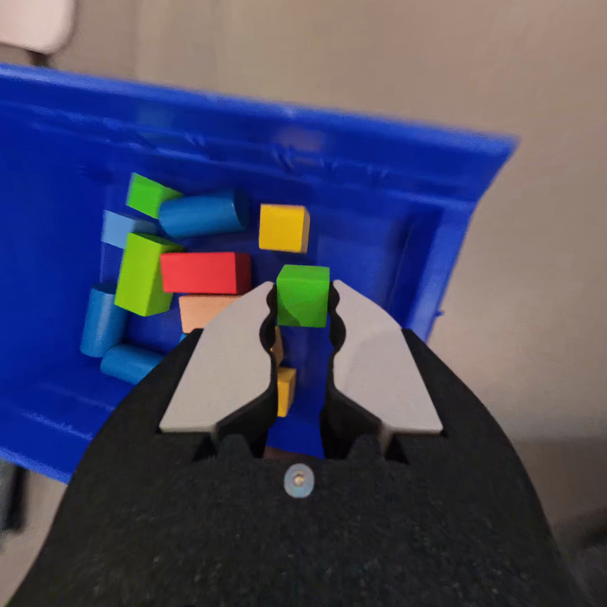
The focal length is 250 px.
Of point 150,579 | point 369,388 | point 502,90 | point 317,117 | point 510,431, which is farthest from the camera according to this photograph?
point 510,431

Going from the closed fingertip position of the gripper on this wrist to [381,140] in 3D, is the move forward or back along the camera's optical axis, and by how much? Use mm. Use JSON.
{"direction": "back", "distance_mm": 45}

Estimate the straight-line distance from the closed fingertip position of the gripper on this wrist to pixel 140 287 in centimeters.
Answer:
13.8

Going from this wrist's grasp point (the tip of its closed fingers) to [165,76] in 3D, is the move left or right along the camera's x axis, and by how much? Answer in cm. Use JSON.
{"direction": "left", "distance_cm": 10.8}

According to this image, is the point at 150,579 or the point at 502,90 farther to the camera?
the point at 502,90

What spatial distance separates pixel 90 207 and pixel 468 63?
0.304 meters

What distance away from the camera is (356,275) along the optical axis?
201 millimetres

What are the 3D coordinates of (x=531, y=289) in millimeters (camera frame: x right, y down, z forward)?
(165, -10, 184)

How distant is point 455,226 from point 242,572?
16.1 cm

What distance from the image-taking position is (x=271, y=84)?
0.621 ft

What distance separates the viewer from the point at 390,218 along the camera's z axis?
0.605 ft

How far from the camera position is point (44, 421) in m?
0.178

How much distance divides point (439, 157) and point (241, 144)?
0.090 metres

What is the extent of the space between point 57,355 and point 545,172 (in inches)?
15.87

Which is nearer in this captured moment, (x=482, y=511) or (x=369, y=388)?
(x=482, y=511)

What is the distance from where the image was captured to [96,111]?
0.127 m

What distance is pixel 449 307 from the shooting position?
0.195 meters

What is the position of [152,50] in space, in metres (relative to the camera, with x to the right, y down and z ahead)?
(-0.118, -0.198, 0.199)

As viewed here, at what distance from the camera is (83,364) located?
0.238 m

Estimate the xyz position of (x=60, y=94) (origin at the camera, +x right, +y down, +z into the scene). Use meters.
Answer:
(-0.114, -0.098, 0.119)

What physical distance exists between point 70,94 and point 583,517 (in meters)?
0.430

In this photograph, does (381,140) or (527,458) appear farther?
(527,458)

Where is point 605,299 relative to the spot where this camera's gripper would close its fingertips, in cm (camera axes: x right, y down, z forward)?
(21.1, 0.7, 3.4)

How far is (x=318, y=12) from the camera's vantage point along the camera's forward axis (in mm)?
176

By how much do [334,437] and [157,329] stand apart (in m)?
0.185

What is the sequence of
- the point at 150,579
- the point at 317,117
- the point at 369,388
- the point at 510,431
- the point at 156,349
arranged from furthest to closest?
the point at 156,349 → the point at 510,431 → the point at 317,117 → the point at 369,388 → the point at 150,579

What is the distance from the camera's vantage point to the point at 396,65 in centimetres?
17.4
